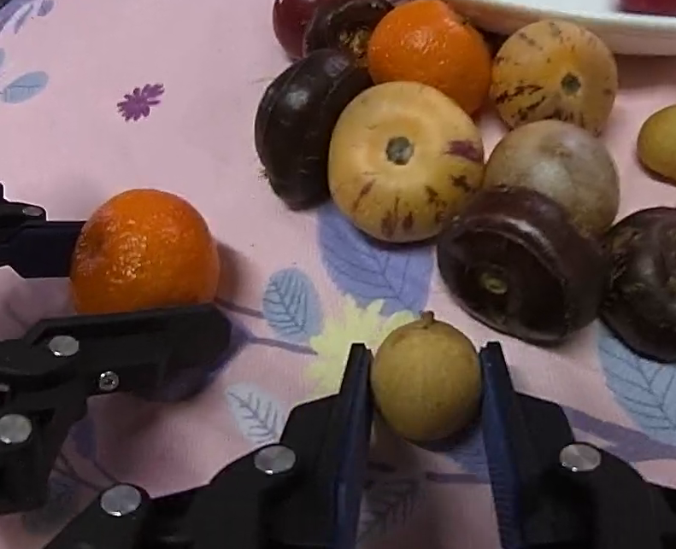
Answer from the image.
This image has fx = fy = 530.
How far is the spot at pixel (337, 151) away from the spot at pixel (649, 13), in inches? Just about 5.7 in.
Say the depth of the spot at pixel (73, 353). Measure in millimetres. Approximately 104 mm.
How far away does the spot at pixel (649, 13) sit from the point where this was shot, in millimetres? It's 168 mm away.
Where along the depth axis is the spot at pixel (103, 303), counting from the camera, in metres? Approximately 0.134 m.
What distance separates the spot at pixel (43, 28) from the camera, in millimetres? I'd estimate 314 mm.
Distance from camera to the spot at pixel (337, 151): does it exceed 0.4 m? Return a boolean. false
